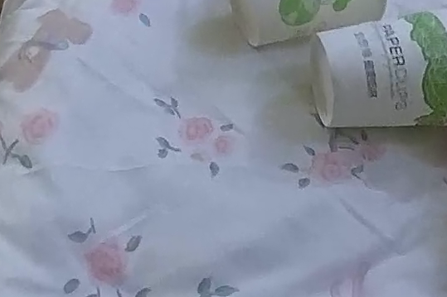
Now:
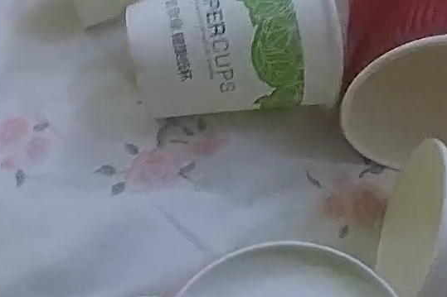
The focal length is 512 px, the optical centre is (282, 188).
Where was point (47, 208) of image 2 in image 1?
[242, 195]
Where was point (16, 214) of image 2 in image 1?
[213, 199]
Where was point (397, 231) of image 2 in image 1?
out of view
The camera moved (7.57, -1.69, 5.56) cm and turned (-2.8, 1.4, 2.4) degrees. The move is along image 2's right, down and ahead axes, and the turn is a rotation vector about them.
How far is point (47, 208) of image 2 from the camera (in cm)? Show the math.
Match in image 1: (242, 195)
Lens distortion: too large to triangulate
Estimated depth ≈ 20.7 cm
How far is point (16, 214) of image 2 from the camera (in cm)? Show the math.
Match in image 1: (213, 199)
Lens distortion: too large to triangulate
Estimated depth ≈ 20.3 cm
